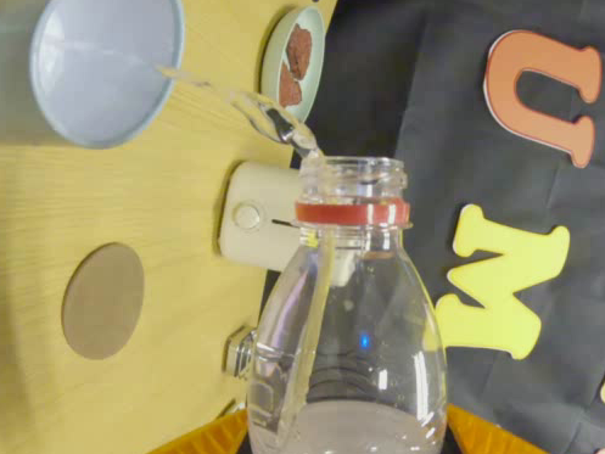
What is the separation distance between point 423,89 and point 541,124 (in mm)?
277

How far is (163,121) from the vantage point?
12.93 inches

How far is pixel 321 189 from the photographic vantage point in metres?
0.100

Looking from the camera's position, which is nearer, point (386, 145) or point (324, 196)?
point (324, 196)

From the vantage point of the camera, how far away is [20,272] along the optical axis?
208 mm

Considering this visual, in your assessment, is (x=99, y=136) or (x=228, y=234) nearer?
(x=99, y=136)

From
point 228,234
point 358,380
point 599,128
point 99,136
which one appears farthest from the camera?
point 599,128

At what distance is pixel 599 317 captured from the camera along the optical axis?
764 millimetres

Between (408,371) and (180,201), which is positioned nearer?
(408,371)

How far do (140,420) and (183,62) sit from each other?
1.422ft

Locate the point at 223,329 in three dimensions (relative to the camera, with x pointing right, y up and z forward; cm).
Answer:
(-12.8, -18.3, 60.5)

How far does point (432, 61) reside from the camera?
73.4 centimetres

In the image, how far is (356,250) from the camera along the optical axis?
0.098m

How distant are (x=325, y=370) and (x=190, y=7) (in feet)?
1.147

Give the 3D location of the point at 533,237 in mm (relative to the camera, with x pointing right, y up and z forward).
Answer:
(496, -21, 759)

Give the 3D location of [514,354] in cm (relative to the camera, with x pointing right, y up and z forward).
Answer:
(48.8, -33.9, 79.0)

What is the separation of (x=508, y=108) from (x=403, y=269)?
80.8 centimetres

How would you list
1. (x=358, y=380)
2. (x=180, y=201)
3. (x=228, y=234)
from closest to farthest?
(x=358, y=380) < (x=180, y=201) < (x=228, y=234)

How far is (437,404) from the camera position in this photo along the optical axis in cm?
9.4

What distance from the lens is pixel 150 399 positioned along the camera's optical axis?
404mm

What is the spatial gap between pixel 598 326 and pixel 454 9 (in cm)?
94.0

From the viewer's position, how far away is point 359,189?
3.82 inches

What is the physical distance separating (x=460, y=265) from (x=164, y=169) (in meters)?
0.640
